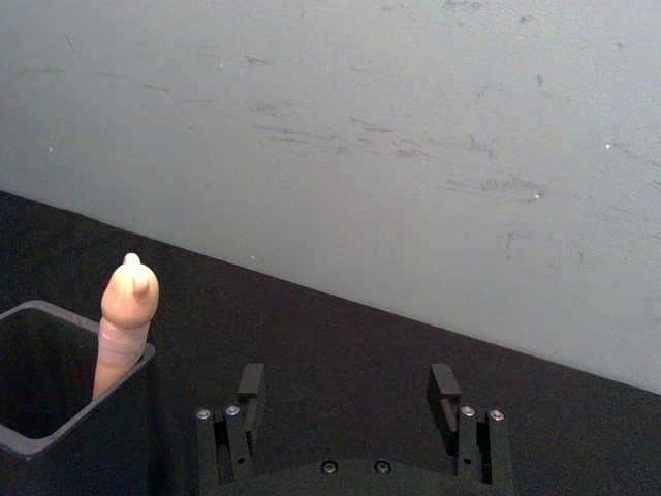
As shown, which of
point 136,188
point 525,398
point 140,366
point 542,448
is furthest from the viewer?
point 136,188

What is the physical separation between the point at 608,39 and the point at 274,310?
1.149 ft

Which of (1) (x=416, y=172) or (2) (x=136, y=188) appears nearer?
(1) (x=416, y=172)

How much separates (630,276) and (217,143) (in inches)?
16.22

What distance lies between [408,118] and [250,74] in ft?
0.516

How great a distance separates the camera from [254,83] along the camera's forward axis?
1.282ft

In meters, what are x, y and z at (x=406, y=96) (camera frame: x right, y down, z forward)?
(0.068, -0.132, 0.353)

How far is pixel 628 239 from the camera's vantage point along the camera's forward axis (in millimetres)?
342

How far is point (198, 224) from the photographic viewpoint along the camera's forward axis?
47.6cm

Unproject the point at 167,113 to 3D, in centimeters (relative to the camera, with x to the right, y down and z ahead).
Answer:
(-17.1, -14.5, 43.3)

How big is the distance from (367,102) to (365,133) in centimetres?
2.7

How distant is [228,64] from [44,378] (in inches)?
12.60

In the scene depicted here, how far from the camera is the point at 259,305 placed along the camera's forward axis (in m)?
0.401

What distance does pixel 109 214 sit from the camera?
513mm

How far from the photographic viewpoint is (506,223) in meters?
0.369

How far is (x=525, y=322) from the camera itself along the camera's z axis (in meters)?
0.400

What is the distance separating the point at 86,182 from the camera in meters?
0.506

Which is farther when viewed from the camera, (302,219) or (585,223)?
(302,219)

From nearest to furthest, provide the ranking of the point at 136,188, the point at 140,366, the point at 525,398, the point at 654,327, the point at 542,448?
the point at 140,366
the point at 542,448
the point at 525,398
the point at 654,327
the point at 136,188

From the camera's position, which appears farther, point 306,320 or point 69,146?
point 69,146

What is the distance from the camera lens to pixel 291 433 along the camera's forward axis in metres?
0.291

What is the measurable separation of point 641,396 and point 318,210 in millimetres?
337

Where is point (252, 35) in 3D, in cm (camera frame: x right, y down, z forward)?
(-7.0, -19.7, 37.4)
